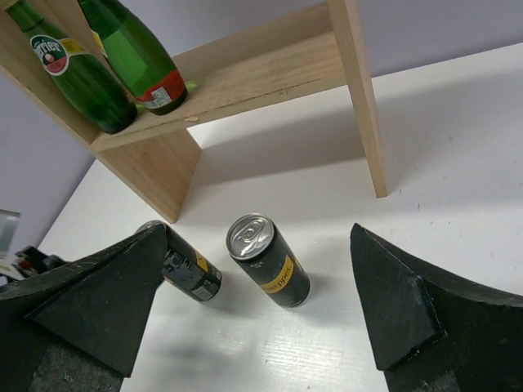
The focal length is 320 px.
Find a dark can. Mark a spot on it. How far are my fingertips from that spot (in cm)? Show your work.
Where the fingertips would meet: at (256, 234), depth ~ 14.9 cm
Dark can: at (258, 248), depth ~ 32.0 cm
Ahead = object depth - fingertip depth = 32.0 - 14.9 = 17.1 cm
Right of the fingertips ~ -0.4 cm
Down from the fingertips ~ 3.5 cm
Distance = sqrt(ahead**2 + right**2 + down**2) = sqrt(17.1**2 + (-0.4)**2 + 3.5**2) = 17.5 cm
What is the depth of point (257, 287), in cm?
46.0
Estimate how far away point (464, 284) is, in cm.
8.0
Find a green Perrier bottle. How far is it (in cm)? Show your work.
Pixel: (84, 81)
Opposite edges: (50, 75), (82, 46)
Apparent span = sqrt((82 - 50)**2 + (75 - 46)**2) = 43 px
Real span ~ 5.1 cm
Depth = focal length * real span / apparent span = 320 * 5.1 / 43 = 38.0 cm
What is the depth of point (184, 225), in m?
0.600
